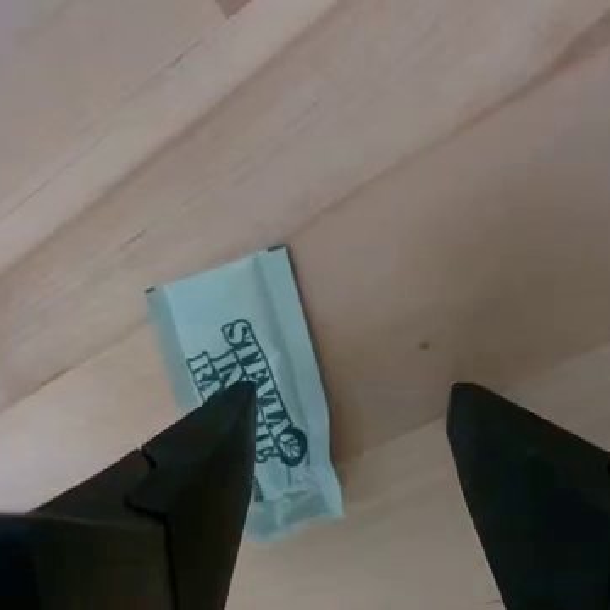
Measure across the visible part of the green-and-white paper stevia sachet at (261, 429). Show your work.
Physical size ≈ 6.1 cm
Edge pixels: (215, 270), (291, 530)
Apparent size = sqrt((291 - 215)^2 + (530 - 270)^2) = 271 px
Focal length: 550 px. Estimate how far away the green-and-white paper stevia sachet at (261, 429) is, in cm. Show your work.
Depth = focal length * physical size / apparent size = 550 * 6.1 / 271 = 12.4 cm
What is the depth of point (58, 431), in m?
0.14
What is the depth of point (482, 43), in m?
0.11
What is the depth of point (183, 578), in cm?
6.4
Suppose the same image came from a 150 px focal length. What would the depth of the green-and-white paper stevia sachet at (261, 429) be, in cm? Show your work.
Depth = focal length * physical size / apparent size = 150 * 6.1 / 271 = 3.4 cm
